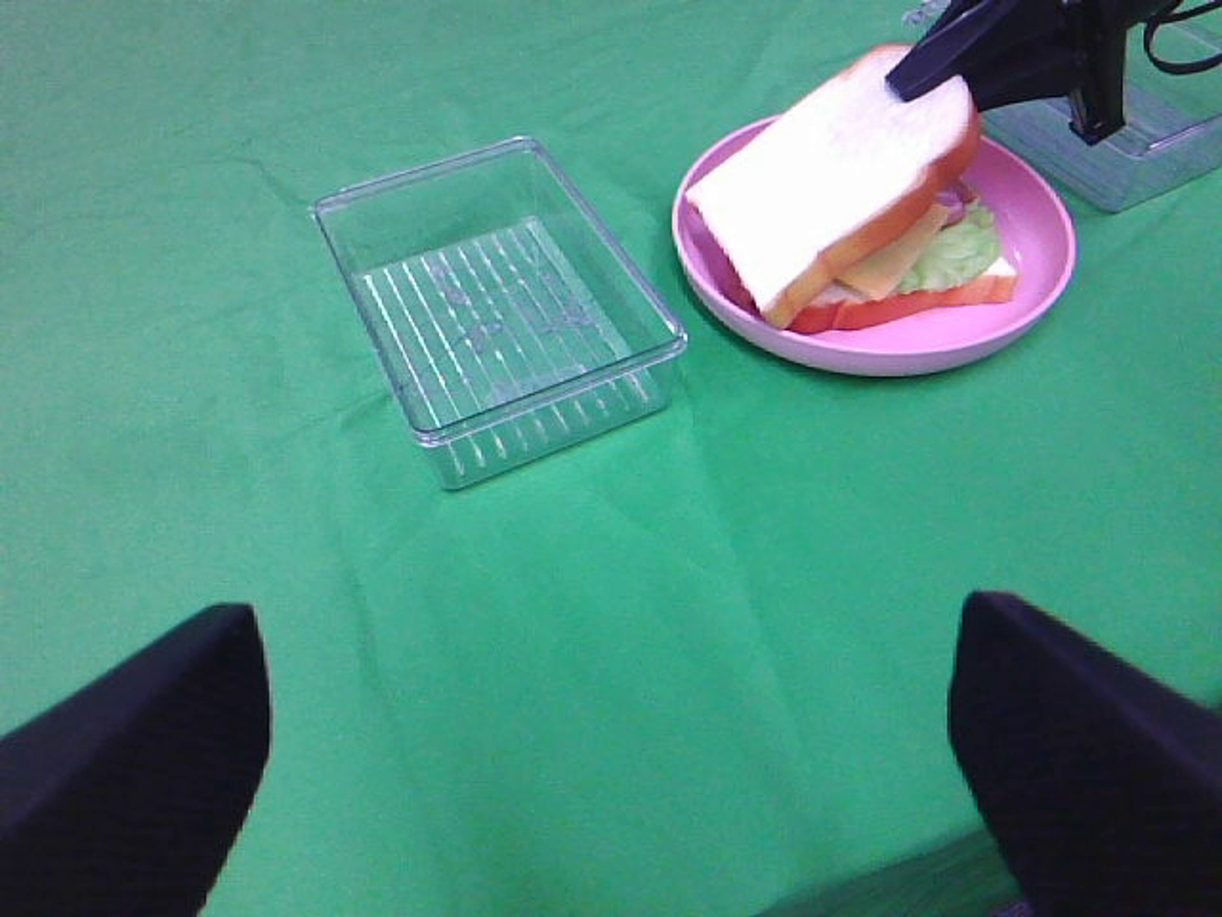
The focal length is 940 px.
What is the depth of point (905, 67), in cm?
45.9
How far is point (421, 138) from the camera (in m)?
0.631
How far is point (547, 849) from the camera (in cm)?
33.8
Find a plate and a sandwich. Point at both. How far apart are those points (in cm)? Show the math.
Plate: at (940, 339), depth ≈ 48.4 cm
Sandwich: at (846, 224), depth ≈ 46.0 cm
Gap in the image plane ≈ 7.6 cm
Depth gap = 48.4 - 46.0 = 2.4 cm
Straight-line distance = √(gap in the image plane² + depth gap²) = √(7.6² + 2.4²) = 8.0 cm
